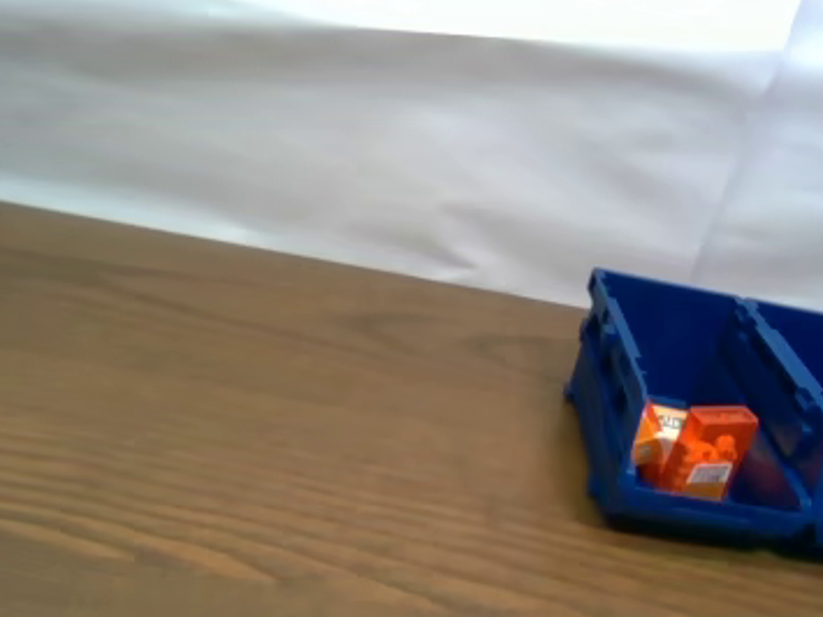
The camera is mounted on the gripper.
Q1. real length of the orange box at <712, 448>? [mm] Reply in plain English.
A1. Roughly 50 mm at its longest.

